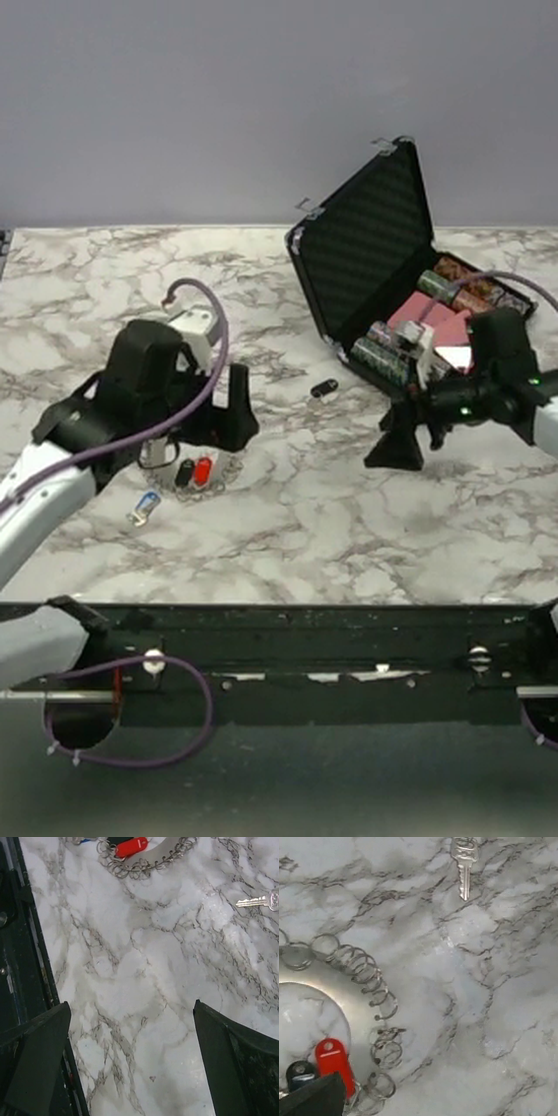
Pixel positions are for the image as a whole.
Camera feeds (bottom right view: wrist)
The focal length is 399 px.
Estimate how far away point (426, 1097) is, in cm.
32.7
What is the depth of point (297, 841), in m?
0.30
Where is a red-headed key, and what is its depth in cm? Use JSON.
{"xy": [334, 1062], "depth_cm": 30.0}
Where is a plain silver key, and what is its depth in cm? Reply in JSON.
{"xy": [464, 862], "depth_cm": 33.3}
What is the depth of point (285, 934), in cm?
29.1
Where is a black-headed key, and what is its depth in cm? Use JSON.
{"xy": [299, 1073], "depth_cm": 29.1}
